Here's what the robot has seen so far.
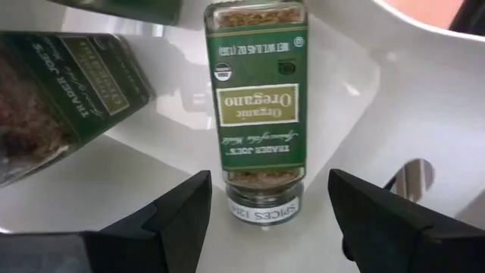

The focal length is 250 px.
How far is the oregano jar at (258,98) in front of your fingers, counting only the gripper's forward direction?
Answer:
10 mm
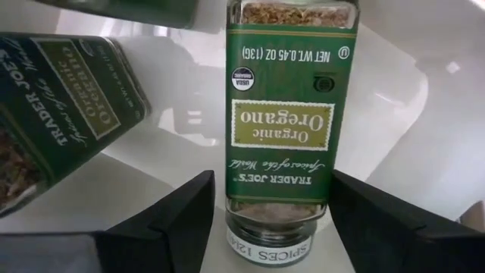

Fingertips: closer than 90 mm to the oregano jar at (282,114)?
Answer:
yes
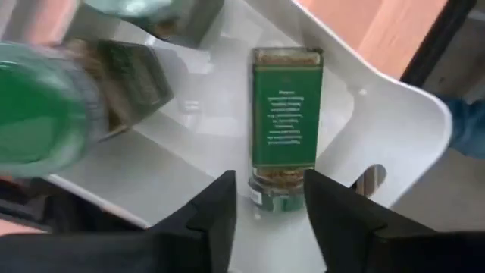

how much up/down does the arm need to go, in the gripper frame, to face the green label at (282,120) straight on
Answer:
up: 13 mm
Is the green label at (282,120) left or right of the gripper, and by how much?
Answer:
right: 14 mm
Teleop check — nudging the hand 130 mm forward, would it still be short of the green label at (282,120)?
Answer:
no
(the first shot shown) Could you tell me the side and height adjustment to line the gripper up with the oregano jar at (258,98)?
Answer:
left: 4 mm, up: 35 mm
